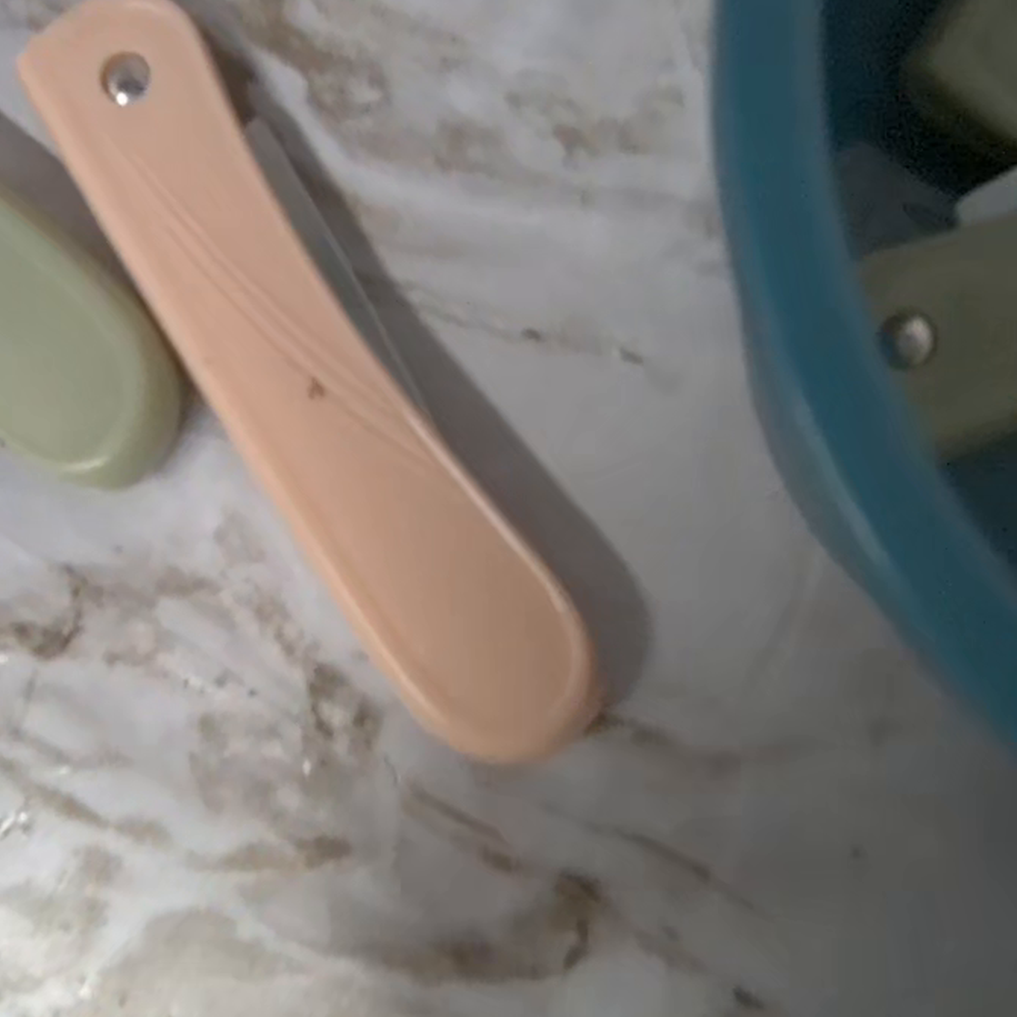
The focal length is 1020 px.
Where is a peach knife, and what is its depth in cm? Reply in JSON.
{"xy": [462, 615], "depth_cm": 11.4}
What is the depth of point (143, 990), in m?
0.128
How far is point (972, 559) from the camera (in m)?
0.056
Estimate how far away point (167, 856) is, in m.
0.128
